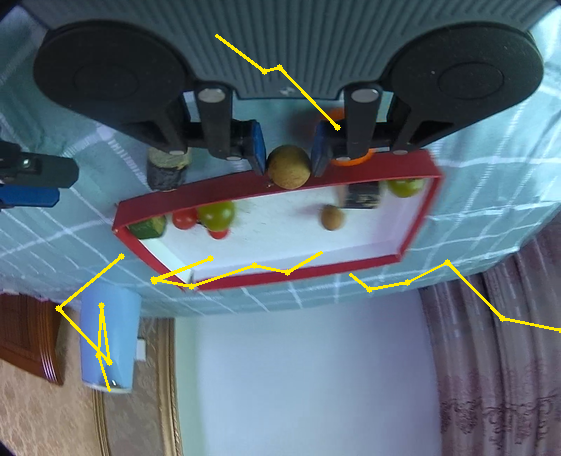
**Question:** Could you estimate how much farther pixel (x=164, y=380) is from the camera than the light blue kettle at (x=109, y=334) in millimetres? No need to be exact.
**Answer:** 406mm

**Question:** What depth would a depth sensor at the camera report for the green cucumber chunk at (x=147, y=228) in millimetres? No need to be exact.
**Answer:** 229mm

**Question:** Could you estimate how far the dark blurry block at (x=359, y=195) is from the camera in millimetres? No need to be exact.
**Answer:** 204mm

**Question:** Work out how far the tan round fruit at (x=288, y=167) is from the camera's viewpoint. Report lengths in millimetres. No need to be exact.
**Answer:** 143mm

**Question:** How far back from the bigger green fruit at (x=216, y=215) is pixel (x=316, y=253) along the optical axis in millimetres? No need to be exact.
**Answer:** 133mm

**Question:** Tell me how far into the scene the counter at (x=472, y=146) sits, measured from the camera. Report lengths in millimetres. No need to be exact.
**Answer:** 195mm

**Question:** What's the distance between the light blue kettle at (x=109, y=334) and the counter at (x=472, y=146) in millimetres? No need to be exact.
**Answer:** 643mm

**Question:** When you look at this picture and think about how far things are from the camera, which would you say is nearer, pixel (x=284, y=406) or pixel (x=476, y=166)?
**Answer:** pixel (x=476, y=166)

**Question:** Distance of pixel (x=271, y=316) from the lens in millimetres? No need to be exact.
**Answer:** 1113mm

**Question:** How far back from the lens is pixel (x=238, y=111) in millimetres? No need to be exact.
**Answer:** 163mm

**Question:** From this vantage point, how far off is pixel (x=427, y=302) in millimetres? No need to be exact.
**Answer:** 1176mm

